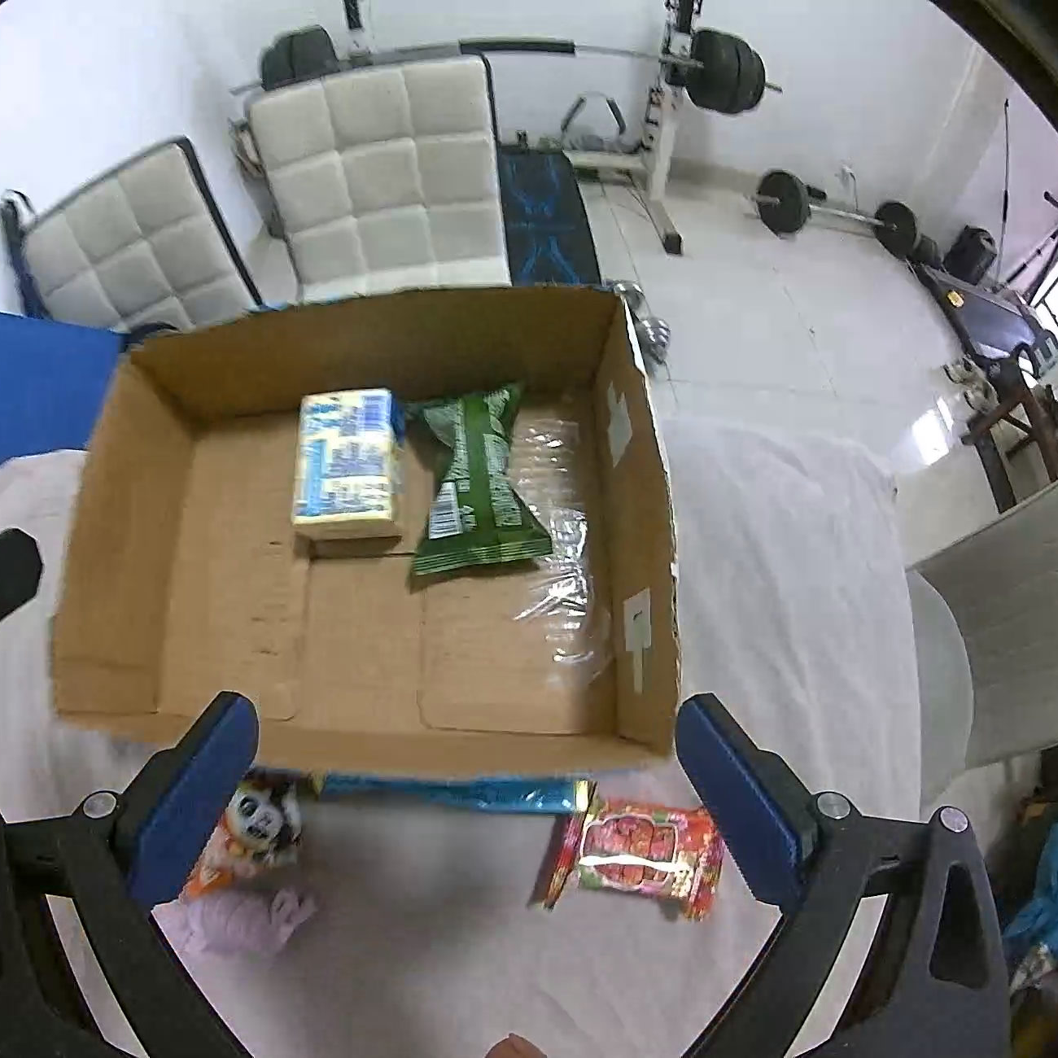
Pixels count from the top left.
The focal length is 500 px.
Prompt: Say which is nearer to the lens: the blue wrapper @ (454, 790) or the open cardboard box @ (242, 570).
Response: the blue wrapper

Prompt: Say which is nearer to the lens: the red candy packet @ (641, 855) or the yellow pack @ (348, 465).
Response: the red candy packet

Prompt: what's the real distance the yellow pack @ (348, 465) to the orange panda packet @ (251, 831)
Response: 23.7 cm

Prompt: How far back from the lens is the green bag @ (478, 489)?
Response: 29.1 cm

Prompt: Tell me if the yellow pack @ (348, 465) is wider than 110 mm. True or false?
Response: false

